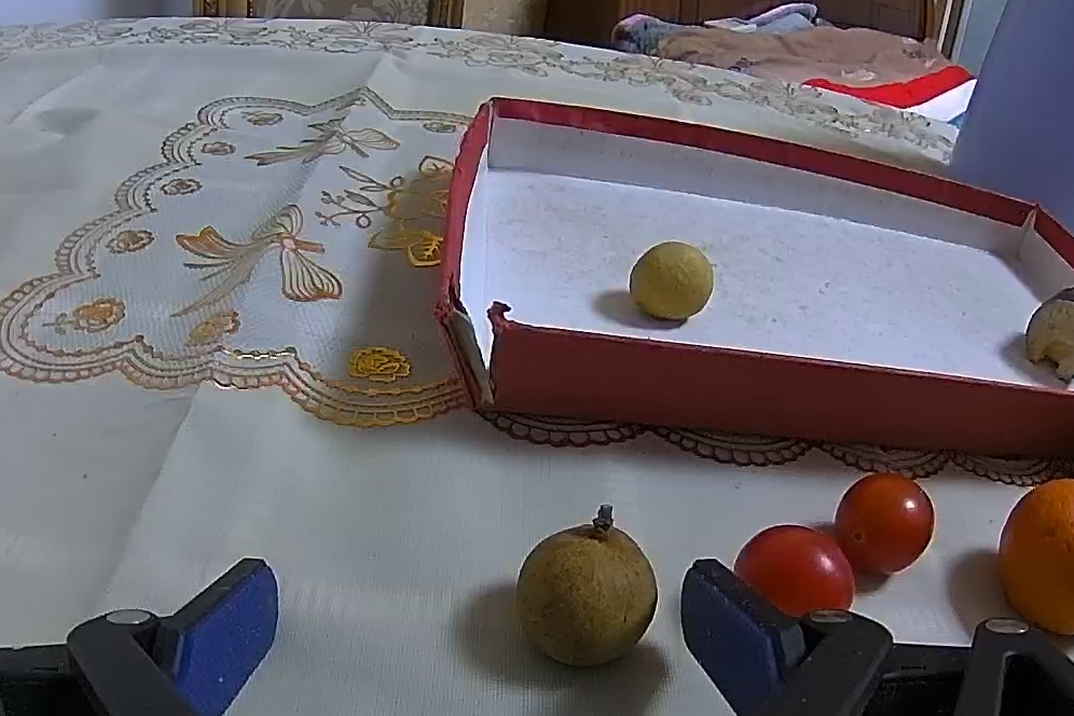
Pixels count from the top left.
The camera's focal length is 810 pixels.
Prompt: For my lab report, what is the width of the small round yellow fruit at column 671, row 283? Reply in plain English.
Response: Maybe 1.1 in.

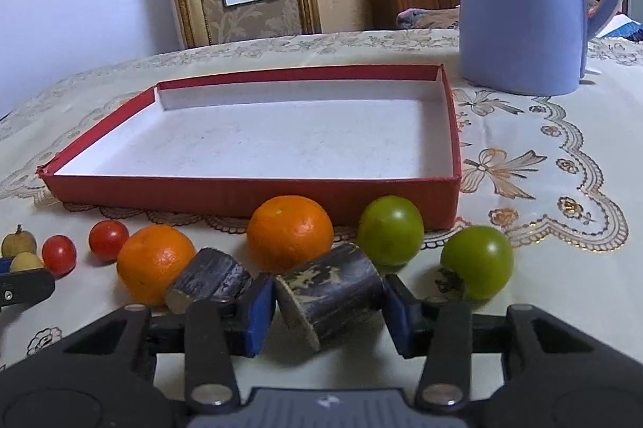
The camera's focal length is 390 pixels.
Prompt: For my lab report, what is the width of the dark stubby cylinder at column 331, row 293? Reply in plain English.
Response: Maybe 1.0 in.

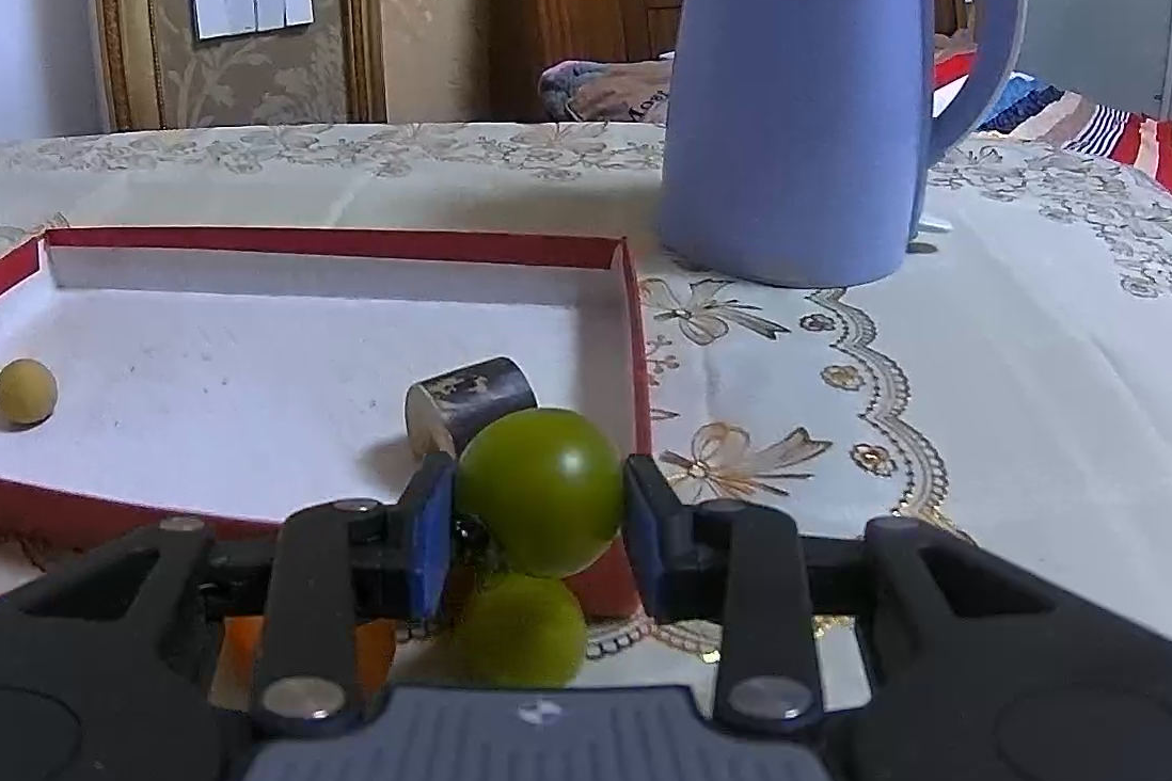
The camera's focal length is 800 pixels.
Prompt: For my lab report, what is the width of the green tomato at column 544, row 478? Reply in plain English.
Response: Maybe 1.1 in.

